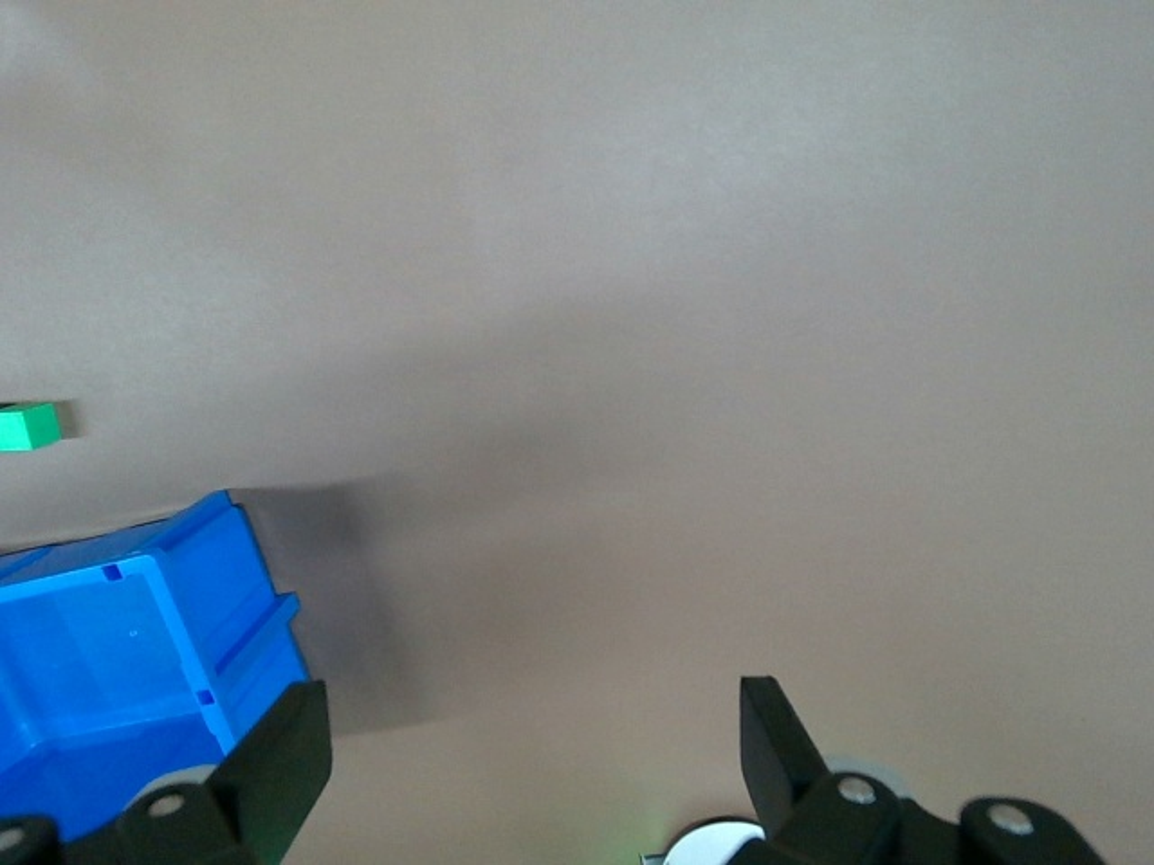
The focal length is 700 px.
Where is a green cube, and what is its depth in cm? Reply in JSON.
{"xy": [29, 424], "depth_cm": 61.8}
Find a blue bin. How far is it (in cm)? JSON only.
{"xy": [146, 638], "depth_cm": 70.0}
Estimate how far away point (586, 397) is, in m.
0.614
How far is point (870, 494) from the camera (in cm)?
62.5
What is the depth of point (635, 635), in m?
0.678
